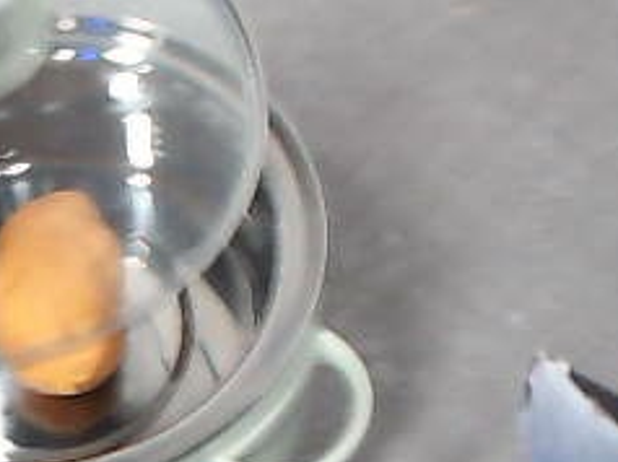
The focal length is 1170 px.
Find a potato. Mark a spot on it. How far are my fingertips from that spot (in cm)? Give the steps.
Where the fingertips would meet: at (136, 385), depth ≈ 13.4 cm
Potato: at (58, 289), depth ≈ 49.8 cm
Forward = object depth − fingertip depth = 49.8 − 13.4 = 36.4 cm
Right of the fingertips ≈ -3.4 cm
Down from the fingertips ≈ 2.9 cm
Total distance = √(forward² + right² + down²) = √(36.4² + (-3.4)² + 2.9²) = 36.7 cm
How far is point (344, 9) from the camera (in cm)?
73.4
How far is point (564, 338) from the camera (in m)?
0.594
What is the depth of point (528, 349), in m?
0.591
